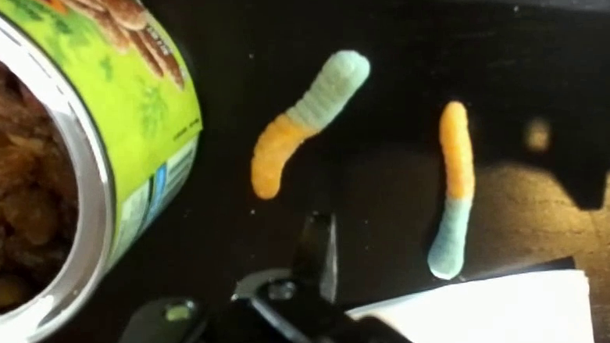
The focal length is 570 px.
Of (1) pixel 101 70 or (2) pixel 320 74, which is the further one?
(2) pixel 320 74

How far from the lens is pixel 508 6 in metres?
0.155

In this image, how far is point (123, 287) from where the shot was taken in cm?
20.2

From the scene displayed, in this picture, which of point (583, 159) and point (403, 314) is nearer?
point (583, 159)

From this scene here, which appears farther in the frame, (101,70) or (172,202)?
(172,202)

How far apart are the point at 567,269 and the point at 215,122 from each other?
122 mm

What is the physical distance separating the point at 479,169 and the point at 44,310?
120 mm

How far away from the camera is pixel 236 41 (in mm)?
169

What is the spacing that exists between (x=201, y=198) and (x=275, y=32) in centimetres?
5.8

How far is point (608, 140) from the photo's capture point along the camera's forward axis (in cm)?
16.3

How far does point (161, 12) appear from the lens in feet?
0.553

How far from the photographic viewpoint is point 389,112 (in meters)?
0.170

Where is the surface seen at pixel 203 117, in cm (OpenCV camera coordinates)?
(-3.0, -1.6, 17.8)

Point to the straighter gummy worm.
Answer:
(457, 194)

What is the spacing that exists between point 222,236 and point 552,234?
10.6 centimetres

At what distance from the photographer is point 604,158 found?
16.5cm

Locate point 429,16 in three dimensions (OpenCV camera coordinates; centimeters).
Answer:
(3.5, -4.4, 15.9)

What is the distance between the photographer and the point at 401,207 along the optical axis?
7.06 inches

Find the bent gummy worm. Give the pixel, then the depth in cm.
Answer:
(303, 119), 16.8 cm
